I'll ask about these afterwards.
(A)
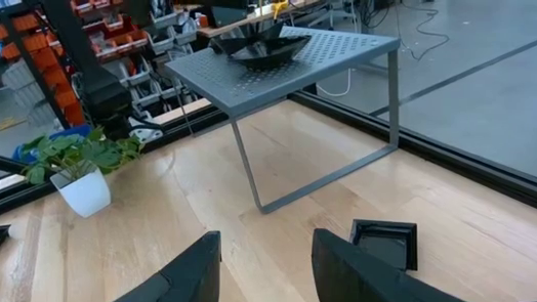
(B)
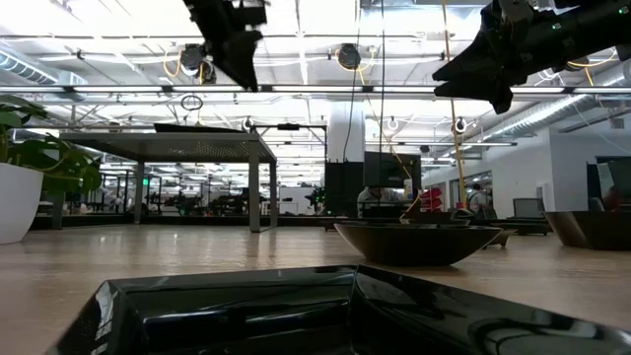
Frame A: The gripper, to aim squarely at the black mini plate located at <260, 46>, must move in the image up.
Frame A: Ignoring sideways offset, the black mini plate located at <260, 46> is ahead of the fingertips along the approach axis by 366mm.
